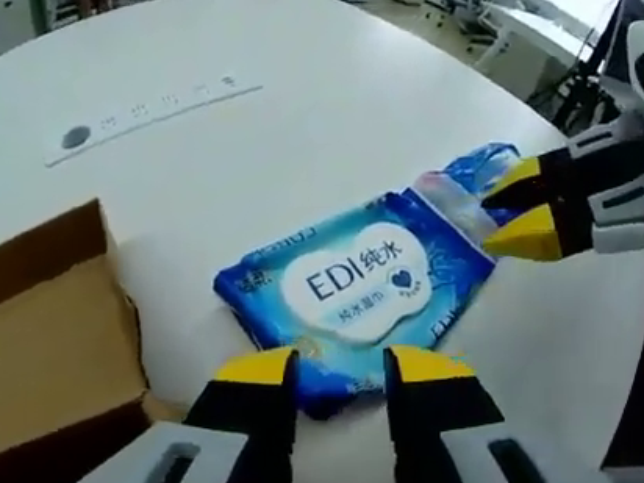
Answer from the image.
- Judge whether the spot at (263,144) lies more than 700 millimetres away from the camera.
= no
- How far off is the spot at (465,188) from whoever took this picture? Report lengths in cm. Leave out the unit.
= 25.2
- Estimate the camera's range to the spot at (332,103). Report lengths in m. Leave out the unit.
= 0.390
